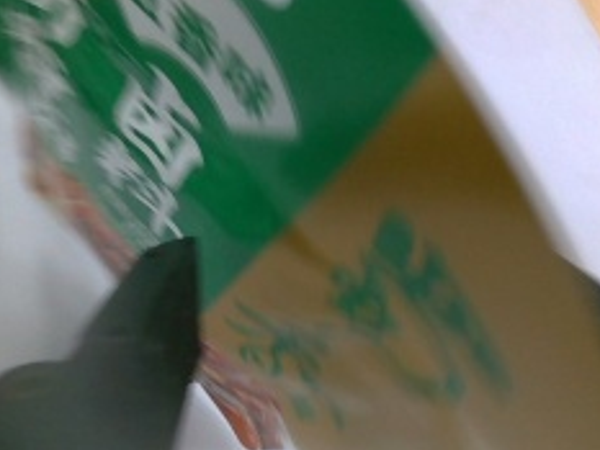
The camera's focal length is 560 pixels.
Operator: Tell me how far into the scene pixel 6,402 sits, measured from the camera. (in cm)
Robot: Roughly 6.2 cm
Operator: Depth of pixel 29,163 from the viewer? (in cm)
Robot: Roughly 30.0 cm
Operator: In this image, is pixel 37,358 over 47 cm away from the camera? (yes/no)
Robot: No
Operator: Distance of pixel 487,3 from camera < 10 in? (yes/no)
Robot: No
